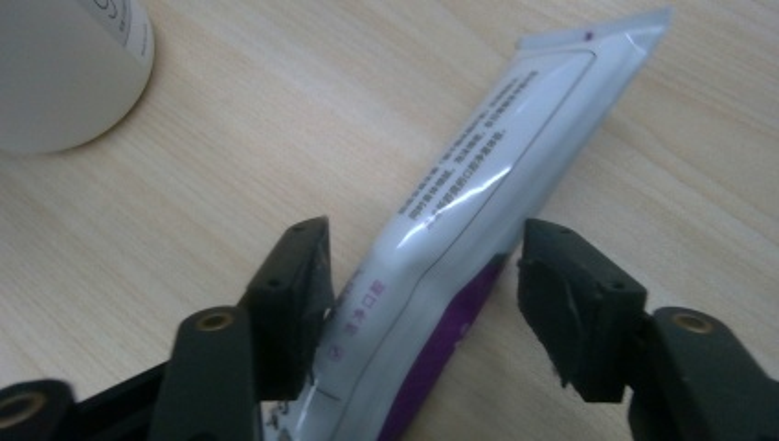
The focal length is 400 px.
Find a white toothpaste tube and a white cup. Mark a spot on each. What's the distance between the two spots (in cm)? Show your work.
White toothpaste tube: at (412, 298), depth ≈ 9.7 cm
White cup: at (76, 43), depth ≈ 11.2 cm
Gap across the image ≈ 11.7 cm
Depth gap = 11.2 - 9.7 = 1.5 cm
Total distance = √(gap across the image² + depth gap²) = √(11.7² + 1.5²) = 11.8 cm
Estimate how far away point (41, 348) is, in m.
0.128
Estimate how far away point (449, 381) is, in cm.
12.0
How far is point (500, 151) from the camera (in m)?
0.102
